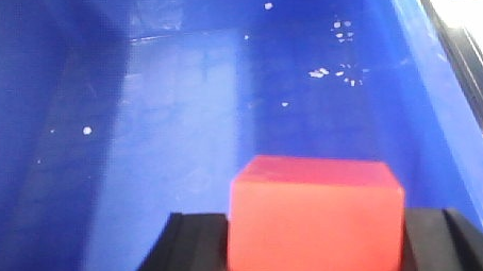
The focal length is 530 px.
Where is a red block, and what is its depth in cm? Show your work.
Pixel: (315, 252)
Opposite edges: (227, 251), (399, 261)
Span in pixels = sqrt((399 - 227)**2 + (261 - 251)**2) = 172 px
Real span ~ 3.4 cm
Distance = focal length * real span / span in pixels = 530 * 3.4 / 172 = 10.5 cm
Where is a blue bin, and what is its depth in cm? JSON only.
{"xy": [173, 31], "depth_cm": 59.6}
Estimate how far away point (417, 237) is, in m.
0.10
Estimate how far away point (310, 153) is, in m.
0.46
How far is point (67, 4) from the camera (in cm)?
55.9
